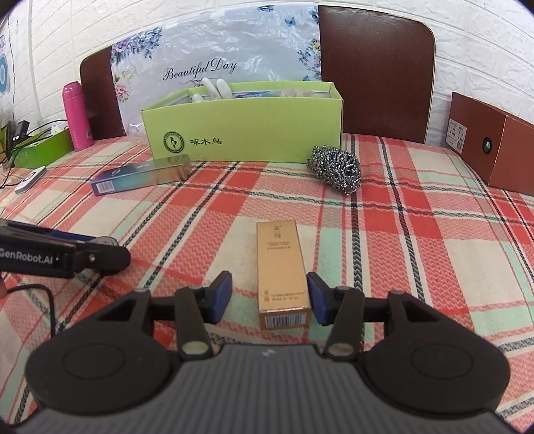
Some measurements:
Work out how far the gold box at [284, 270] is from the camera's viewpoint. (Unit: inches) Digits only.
5.4
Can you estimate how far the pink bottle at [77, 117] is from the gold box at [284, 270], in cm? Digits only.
68.2
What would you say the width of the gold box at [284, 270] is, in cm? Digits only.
2.7
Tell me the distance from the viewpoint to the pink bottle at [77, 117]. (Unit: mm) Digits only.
473
